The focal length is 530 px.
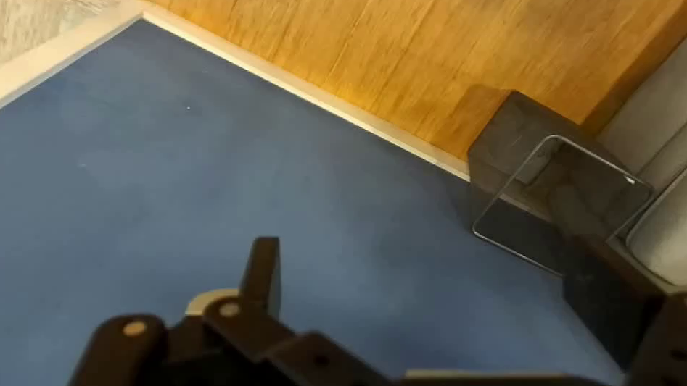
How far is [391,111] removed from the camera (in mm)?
1318

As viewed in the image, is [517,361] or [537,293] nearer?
[517,361]

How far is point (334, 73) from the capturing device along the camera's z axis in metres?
1.273

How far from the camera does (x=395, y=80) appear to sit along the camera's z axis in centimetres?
127.8

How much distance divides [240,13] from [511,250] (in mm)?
794

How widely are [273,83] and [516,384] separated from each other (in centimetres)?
117.5

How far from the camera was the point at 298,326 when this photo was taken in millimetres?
674

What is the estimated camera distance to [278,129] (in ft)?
3.467

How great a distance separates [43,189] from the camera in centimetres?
64.1

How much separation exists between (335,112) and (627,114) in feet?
2.207

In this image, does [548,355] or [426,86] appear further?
[426,86]

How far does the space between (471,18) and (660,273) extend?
65.2 cm

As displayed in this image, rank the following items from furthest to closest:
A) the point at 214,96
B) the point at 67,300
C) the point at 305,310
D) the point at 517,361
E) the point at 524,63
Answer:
the point at 524,63
the point at 214,96
the point at 517,361
the point at 305,310
the point at 67,300

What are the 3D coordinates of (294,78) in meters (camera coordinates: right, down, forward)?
(-0.116, -0.273, 1.264)

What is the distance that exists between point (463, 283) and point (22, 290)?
26.96 inches

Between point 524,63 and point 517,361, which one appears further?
point 524,63

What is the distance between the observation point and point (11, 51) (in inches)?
49.64

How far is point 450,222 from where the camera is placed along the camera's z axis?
110.8cm

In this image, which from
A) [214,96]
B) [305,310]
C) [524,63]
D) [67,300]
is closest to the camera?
[67,300]

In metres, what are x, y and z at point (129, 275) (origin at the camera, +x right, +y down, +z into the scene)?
(-0.247, 0.096, 0.605)

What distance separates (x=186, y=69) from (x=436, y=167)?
2.039 ft

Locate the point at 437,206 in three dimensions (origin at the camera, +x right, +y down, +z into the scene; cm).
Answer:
(20.0, 2.8, 114.2)

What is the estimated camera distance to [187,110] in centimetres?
94.7
